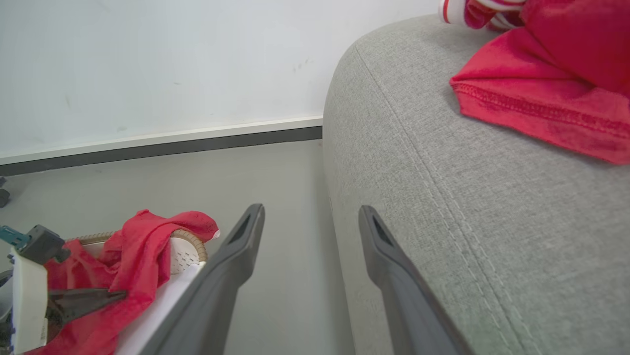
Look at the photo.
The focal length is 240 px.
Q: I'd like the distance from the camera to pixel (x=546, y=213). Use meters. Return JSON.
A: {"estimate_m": 0.097}
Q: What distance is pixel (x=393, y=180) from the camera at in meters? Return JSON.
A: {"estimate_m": 0.155}
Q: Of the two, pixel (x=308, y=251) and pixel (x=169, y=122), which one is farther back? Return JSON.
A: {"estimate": "pixel (x=169, y=122)"}
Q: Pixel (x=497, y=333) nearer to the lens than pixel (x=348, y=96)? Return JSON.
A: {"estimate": true}
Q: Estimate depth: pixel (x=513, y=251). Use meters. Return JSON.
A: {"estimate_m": 0.096}
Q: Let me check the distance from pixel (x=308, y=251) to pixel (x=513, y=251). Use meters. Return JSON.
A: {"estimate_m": 0.390}
